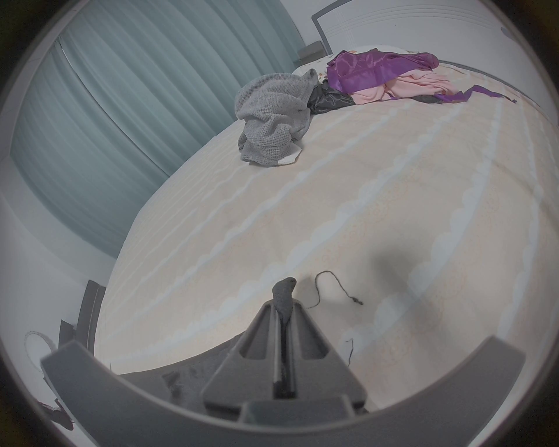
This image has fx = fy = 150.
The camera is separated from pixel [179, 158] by 113.1 cm.
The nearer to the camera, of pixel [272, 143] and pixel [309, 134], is pixel [272, 143].
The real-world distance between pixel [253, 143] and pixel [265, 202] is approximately 9.4 cm.
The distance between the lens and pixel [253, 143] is 20.1 cm.
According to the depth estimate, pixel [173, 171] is 117.9 cm from the camera.
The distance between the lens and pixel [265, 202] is 18.3 cm.
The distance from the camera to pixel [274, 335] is 6.1 cm.
